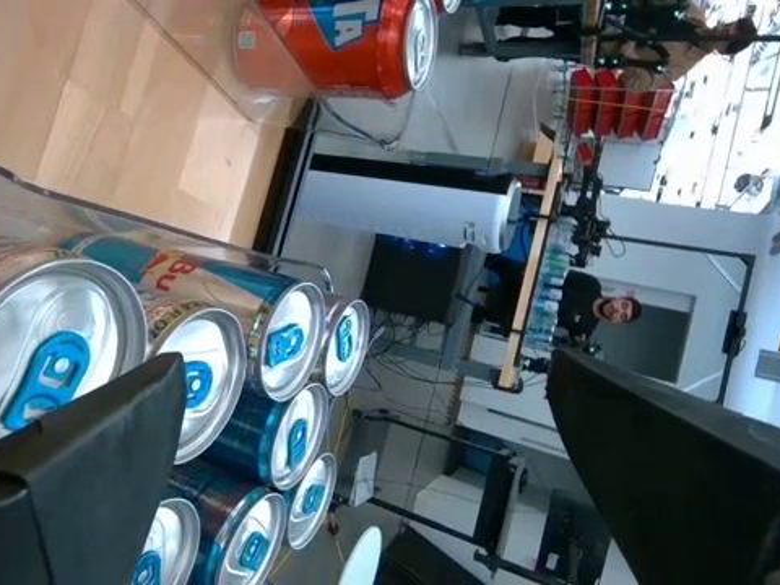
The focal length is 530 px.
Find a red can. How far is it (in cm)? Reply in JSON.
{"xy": [358, 41], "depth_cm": 30.2}
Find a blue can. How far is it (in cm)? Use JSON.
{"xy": [268, 444], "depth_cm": 23.2}
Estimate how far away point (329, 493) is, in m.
0.307
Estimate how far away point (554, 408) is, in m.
0.106
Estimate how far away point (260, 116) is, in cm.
38.9
